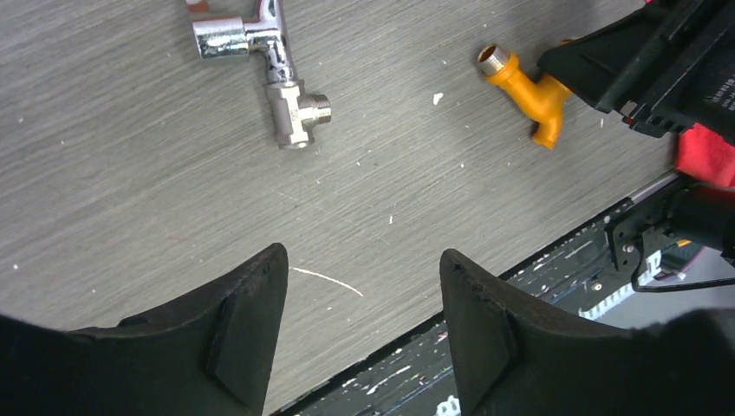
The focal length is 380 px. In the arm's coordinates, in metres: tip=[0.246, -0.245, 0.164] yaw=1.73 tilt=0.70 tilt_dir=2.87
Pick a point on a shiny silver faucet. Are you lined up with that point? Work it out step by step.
Shiny silver faucet: pixel (278, 78)
Going straight down, the gripper lands at: (298, 188)
Error right in the picture ≈ -0.013 m
Error up in the picture ≈ 0.077 m
Picture right, in the arm's axes = (cos(yaw), sin(yaw)) = (cos(1.73), sin(1.73)) = (-0.159, 0.987)
Picture up, in the arm's axes = (-sin(yaw), cos(yaw)) = (-0.987, -0.159)
Move = error right × picture right + error up × picture up = -0.013 × (-0.159, 0.987) + 0.077 × (-0.987, -0.159) = (-0.074, -0.025) m
Target = tip + move = (0.246, -0.245) + (-0.074, -0.025) = (0.172, -0.270) m
Distance to move = √((-0.074)² + (-0.025)²) = 0.078 m
Lined up (within 0.02 m)? 0.078 ≥ 0.02, so no
